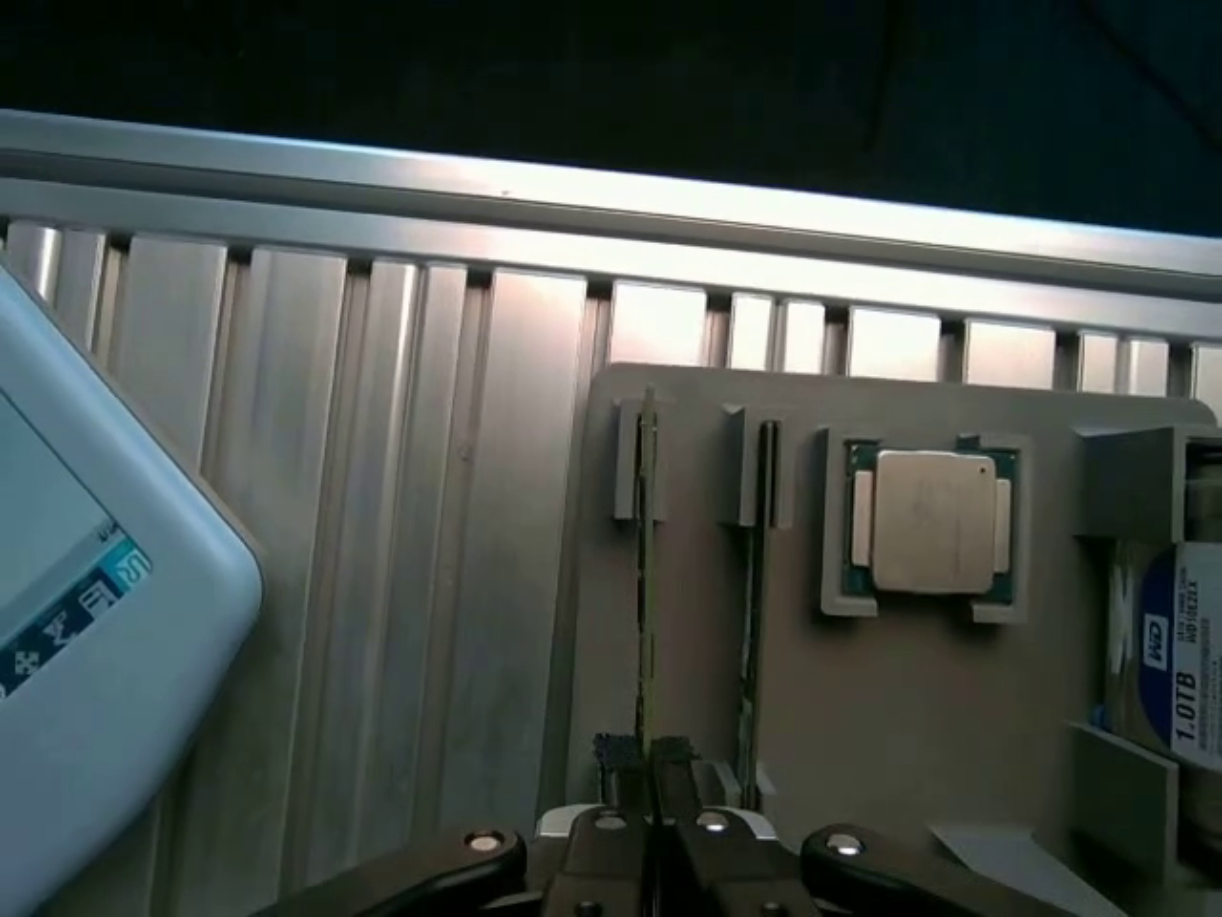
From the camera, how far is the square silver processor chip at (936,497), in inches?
I'd estimate 8.9 inches.
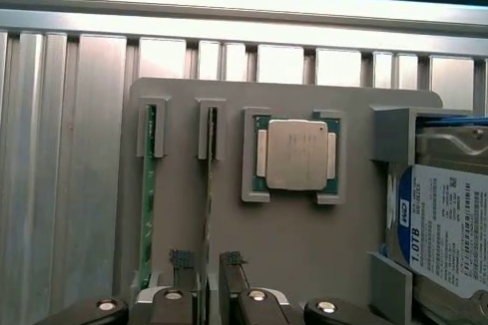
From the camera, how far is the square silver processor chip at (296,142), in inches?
I'd estimate 9.5 inches.
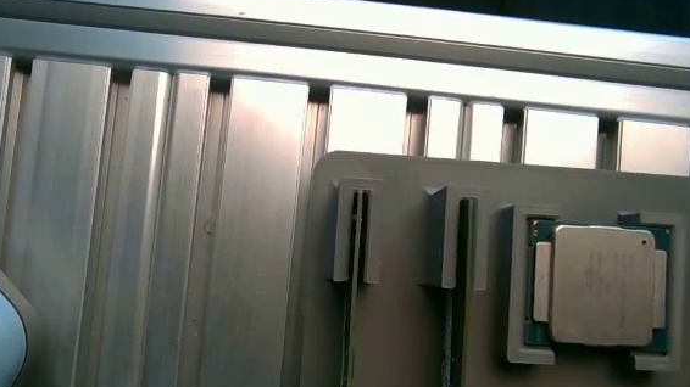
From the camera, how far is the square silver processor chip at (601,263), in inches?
I'd estimate 6.7 inches.
